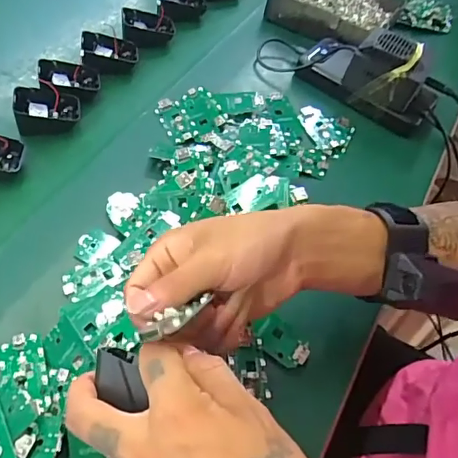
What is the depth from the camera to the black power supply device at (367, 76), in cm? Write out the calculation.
Edge pixels: (317, 42), (432, 108)
Actual span parallel to the image plane ≈ 15.1 cm
Span in pixels = √((432 − 317)² + (108 − 42)²) = 133 px
Focal length ≈ 490 px
Depth = focal length × actual span ÷ span in pixels = 490 × 15.1 ÷ 133 = 55.6 cm
